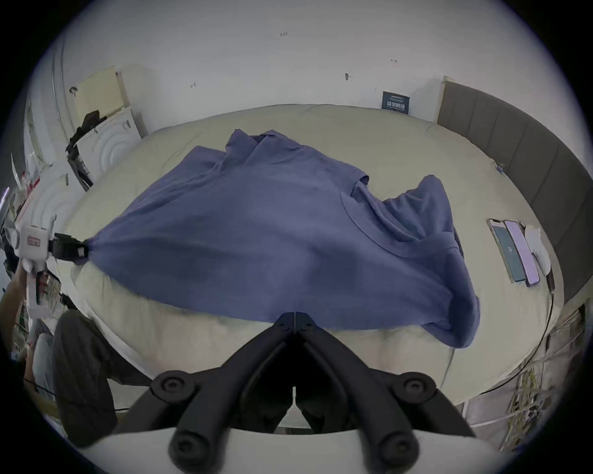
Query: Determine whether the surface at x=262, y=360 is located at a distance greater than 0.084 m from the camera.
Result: No.
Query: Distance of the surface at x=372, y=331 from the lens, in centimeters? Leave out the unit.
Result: 14.1
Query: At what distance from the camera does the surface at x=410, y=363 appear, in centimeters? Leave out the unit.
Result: 11.5
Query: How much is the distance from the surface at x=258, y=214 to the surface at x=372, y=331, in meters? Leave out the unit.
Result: 0.184
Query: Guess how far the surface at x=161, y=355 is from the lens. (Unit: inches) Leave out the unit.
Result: 4.8
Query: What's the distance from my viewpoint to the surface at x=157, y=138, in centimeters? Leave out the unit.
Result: 69.1
